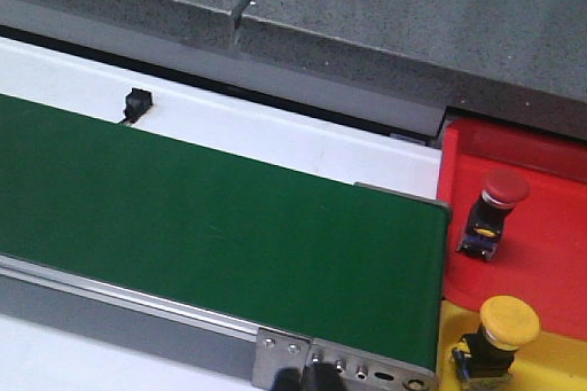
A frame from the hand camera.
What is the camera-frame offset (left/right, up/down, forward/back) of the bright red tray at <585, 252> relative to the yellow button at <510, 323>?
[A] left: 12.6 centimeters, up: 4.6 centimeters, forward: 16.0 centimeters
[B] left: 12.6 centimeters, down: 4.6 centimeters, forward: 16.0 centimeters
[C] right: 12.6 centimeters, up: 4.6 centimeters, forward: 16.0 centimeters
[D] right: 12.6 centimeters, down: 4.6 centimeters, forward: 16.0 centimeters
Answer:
C
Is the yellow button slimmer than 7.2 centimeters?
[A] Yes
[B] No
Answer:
A
